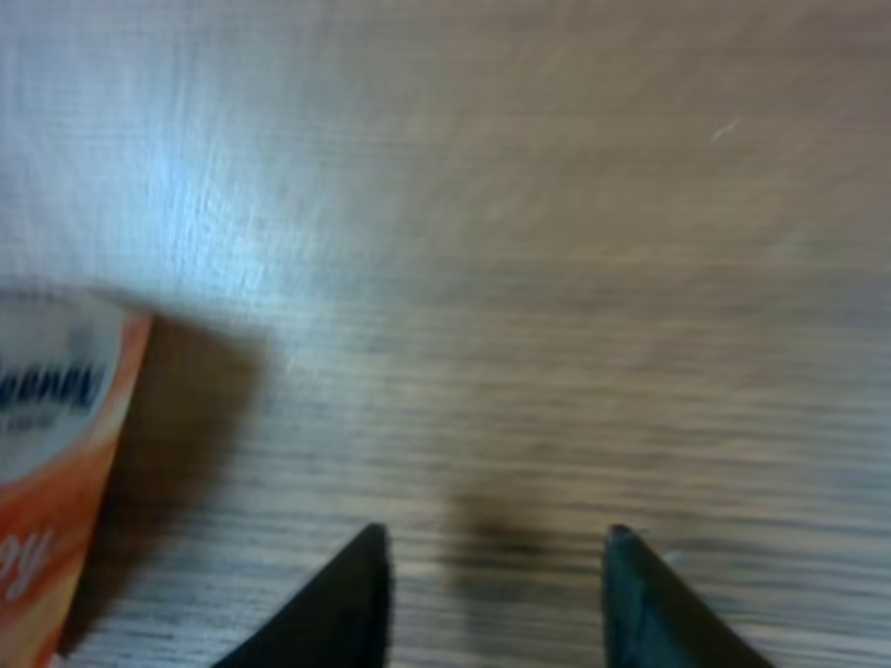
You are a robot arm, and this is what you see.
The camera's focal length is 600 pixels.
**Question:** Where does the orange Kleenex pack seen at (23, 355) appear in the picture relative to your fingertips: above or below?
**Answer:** Above.

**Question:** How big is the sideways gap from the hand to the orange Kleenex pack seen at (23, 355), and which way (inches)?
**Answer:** Left 2.7 inches.

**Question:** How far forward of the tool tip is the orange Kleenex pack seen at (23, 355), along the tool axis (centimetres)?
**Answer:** 0.5 centimetres.

